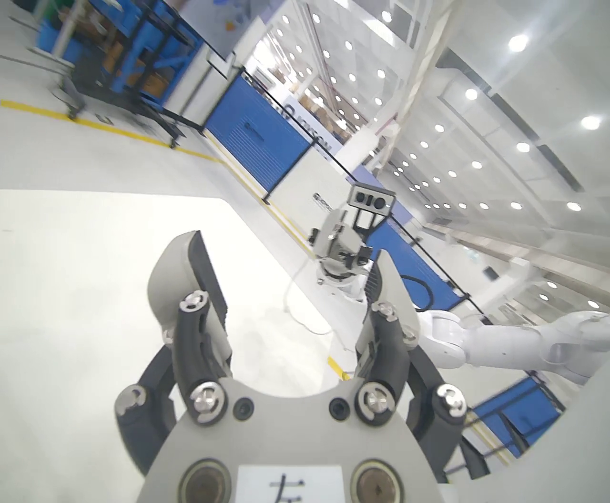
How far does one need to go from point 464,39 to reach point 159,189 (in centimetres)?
445.8

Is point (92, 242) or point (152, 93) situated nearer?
point (92, 242)

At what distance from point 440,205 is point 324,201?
15.958 ft

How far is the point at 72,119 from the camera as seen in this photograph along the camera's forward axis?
1507mm

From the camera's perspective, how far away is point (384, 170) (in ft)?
21.216

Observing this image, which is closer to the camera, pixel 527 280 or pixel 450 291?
pixel 450 291

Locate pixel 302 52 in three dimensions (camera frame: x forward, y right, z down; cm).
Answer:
(564.1, 14.8, -515.5)

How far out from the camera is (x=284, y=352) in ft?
1.665

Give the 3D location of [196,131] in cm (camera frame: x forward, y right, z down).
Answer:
(335.4, -151.0, -181.1)

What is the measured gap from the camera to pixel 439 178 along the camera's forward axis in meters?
6.168

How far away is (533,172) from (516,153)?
45.5 centimetres

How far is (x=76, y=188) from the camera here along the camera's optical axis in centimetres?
119.9

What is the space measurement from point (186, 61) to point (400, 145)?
5.668 m

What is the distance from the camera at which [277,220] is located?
3.419m

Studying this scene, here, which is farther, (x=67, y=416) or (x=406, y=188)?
(x=406, y=188)

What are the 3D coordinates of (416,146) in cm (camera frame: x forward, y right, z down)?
(602.7, 323.2, -285.6)

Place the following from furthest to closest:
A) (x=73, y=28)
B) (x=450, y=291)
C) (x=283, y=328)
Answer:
(x=450, y=291) > (x=73, y=28) > (x=283, y=328)

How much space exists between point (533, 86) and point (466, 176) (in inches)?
116.24

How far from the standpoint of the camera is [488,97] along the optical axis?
3.504 m

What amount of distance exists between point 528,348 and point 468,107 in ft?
17.386

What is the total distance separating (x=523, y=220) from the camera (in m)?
4.906

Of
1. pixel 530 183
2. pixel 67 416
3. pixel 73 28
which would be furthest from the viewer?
pixel 530 183

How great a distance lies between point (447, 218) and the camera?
21.157 ft
